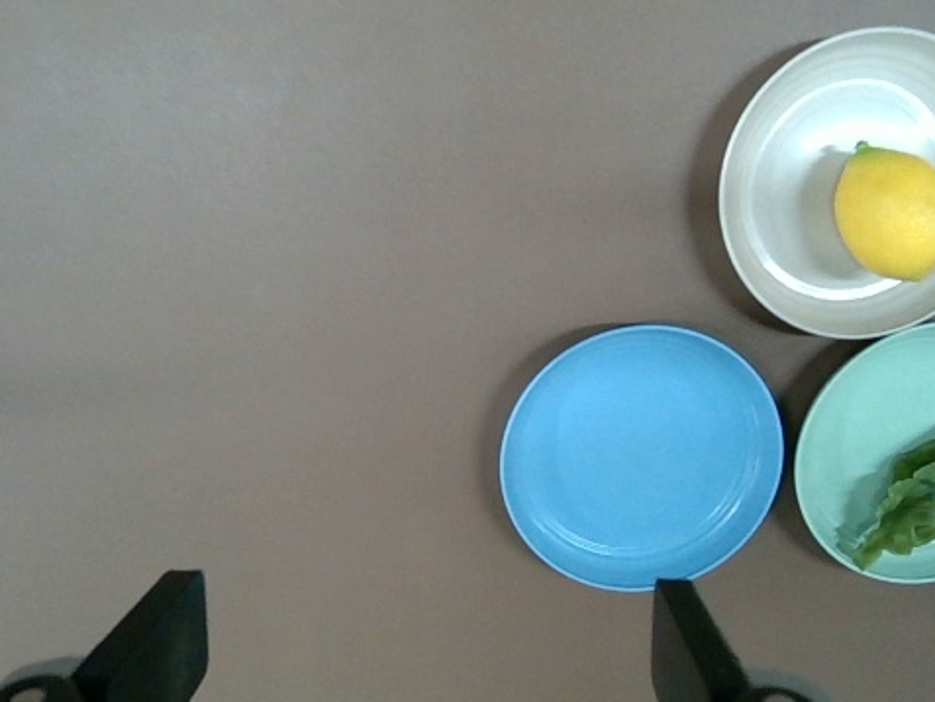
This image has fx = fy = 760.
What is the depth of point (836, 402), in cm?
53.4
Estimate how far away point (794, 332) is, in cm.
53.2
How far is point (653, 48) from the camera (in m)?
0.486
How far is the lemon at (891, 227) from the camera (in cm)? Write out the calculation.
Real size: about 7.6 cm
Edges: (880, 276), (910, 154)
Apparent size = sqrt((910 - 880)^2 + (276 - 154)^2) = 126 px
Distance from the camera = focal length * real size / apparent size = 760 * 7.6 / 126 = 45.8 cm
